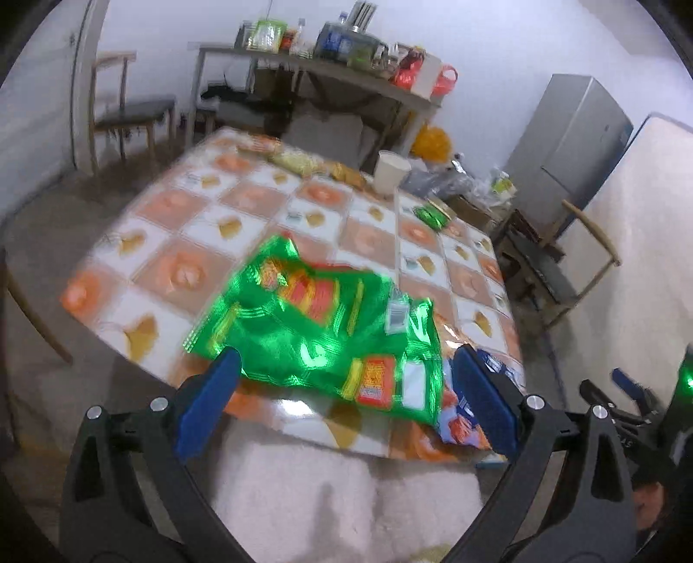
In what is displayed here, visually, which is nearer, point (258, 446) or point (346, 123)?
point (258, 446)

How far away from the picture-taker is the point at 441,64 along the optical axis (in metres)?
0.71

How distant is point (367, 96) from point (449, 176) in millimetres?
835

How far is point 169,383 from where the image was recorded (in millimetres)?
174

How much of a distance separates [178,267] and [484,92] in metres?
2.40

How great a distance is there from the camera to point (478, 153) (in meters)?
1.94

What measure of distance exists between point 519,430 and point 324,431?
17.7 centimetres

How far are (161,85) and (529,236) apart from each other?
93.84 inches

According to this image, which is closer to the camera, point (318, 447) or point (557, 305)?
point (318, 447)

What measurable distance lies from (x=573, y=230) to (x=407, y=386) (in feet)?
6.41

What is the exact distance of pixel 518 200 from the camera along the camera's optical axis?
1566mm

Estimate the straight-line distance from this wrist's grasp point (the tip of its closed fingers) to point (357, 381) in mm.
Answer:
104

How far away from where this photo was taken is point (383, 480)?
8.06 inches

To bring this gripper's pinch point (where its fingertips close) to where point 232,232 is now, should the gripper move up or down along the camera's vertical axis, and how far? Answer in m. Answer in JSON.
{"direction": "up", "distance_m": 0.093}

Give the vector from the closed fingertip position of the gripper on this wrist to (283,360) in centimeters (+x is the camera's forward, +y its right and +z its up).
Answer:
(8.5, -5.4, -3.9)

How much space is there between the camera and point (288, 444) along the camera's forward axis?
0.631 ft

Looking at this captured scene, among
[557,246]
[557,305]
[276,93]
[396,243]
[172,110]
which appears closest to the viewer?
[396,243]

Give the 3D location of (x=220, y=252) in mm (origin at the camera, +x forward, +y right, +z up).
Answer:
(297, -155, 28)

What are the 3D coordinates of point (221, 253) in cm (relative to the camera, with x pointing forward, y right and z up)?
(29.6, -15.3, 2.6)

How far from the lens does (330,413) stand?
210 mm

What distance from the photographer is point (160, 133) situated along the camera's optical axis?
1.39m

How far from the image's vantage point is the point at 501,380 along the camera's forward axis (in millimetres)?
80

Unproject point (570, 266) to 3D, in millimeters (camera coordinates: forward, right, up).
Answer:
(1285, 1458, 55)

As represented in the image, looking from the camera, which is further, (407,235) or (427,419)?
(407,235)

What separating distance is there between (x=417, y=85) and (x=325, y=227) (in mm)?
802

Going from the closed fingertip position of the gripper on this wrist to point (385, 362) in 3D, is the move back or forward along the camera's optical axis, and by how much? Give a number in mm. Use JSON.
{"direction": "forward", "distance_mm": 100}

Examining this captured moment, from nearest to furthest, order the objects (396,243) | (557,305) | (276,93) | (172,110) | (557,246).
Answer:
1. (396,243)
2. (557,305)
3. (172,110)
4. (557,246)
5. (276,93)
